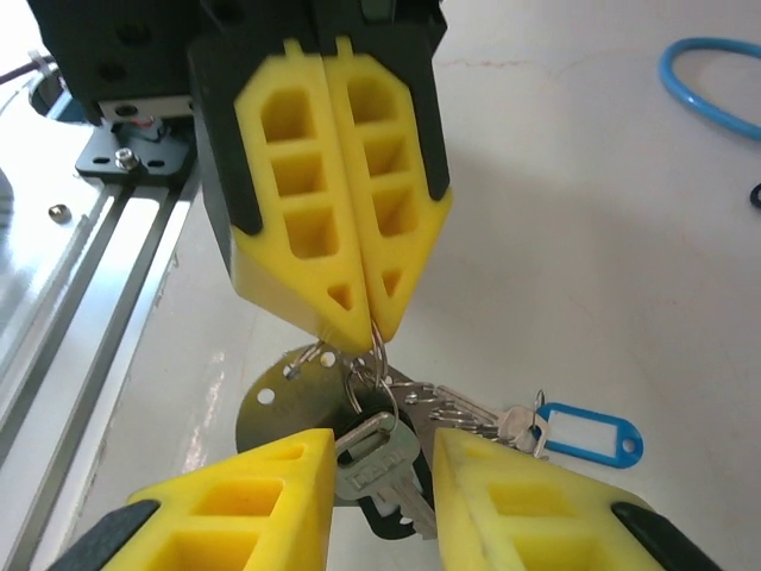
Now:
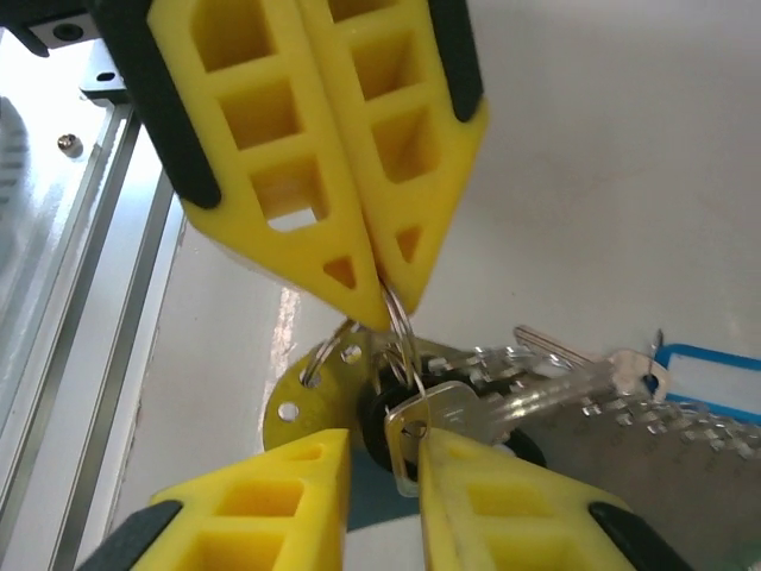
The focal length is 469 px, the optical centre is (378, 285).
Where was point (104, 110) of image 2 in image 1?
[94, 187]
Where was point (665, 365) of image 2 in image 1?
[546, 418]
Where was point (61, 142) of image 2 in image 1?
[52, 209]
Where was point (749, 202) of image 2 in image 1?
[603, 303]
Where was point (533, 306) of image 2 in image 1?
[450, 371]
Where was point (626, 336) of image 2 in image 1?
[518, 396]
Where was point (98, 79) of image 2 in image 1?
[93, 161]
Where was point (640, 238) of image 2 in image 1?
[529, 323]
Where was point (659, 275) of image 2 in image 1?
[542, 351]
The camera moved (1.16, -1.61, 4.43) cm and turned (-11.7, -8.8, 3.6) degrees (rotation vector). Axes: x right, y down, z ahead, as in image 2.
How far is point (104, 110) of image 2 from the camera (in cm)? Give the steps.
Same point in image 1: (94, 187)
Lens distortion: small
With the camera's turn undone = (94, 187) rotated by (11.7, 8.8, -3.6) degrees = (163, 109)
Shift in x = 163 - 104 = 59 px
Pixels from centre = 163 - 378 = -215 px
Depth = (focal length × move right - pixels from centre × move ahead) / shift = (469 × 1.16 - (-215) × 4.43) / 59 = (544.04 - (-952.45)) / 59 = 1496.49 / 59 = 25.4 cm
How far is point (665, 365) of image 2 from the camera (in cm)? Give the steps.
Same point in image 1: (546, 418)
Lens distortion: small
With the camera's turn undone = (546, 418) rotated by (11.7, 8.8, -3.6) degrees = (631, 311)
Shift in y = 311 - 365 = -54 px
Pixels from centre = 311 - 285 = 26 px
Depth = (focal length × move down - pixels from centre × move ahead) / shift = (469 × (-1.61) - 26 × 4.43) / (-54) = (-755.09 - 115.18) / (-54) = -870.27 / (-54) = 16.1 cm
